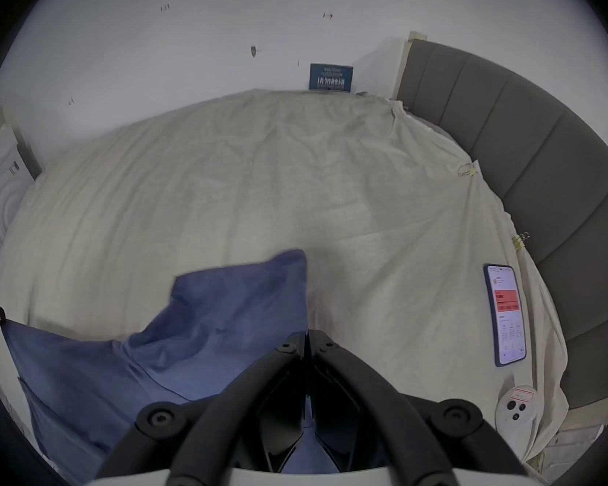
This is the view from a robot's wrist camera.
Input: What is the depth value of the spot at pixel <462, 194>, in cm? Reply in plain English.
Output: From the lens, the spot at pixel <462, 194> is about 32.1 centimetres away.
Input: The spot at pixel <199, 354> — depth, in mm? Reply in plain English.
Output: In this image, the depth of the spot at pixel <199, 354> is roughly 184 millimetres.
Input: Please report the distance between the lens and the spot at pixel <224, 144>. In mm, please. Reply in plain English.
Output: The range from the camera to the spot at pixel <224, 144> is 404 millimetres.
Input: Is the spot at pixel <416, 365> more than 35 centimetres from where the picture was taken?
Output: no
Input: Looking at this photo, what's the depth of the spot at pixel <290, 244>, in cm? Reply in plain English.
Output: From the viewpoint of this photo, the spot at pixel <290, 244> is 26.7 centimetres away.
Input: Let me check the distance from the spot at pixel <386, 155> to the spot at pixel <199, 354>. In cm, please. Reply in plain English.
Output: A string stretched from the spot at pixel <386, 155> to the spot at pixel <199, 354> would measure 45.7 centimetres.
